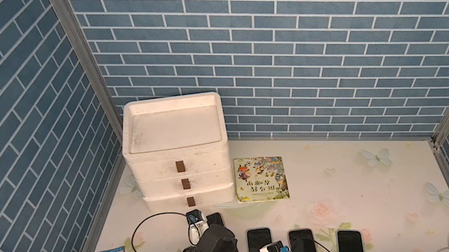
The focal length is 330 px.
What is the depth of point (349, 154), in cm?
119.2
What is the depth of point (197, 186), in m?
0.970
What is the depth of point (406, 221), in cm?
101.8
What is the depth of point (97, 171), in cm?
108.0
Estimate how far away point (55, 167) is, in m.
0.867
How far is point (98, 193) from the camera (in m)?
1.086
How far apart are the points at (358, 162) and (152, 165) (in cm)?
69.6
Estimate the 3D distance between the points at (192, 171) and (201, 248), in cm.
32.0
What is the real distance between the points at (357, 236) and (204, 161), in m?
0.496
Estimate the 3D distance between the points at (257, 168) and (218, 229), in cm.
48.4
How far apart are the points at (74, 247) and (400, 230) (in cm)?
96.0
